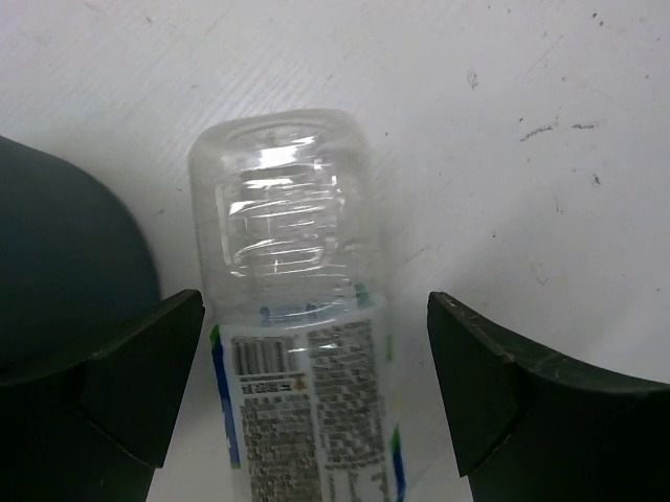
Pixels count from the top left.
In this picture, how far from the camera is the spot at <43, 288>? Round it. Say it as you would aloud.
twelve centimetres
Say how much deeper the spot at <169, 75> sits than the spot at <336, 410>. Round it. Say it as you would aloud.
six centimetres
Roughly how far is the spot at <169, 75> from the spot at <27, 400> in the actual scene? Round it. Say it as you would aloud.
seventeen centimetres
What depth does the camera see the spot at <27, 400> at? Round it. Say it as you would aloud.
seven centimetres
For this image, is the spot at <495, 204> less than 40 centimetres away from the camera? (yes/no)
yes
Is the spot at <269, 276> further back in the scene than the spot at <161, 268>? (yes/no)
no
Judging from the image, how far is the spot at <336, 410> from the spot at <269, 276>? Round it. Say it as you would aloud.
five centimetres
